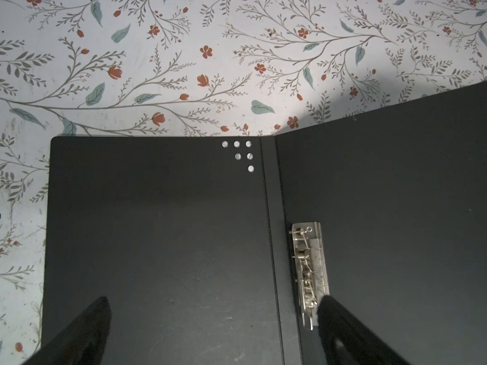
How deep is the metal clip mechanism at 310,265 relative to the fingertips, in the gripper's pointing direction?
~106 millimetres
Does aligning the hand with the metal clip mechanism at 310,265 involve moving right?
yep
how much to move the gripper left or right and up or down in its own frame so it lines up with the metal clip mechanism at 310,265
right by 107 millimetres; down by 84 millimetres
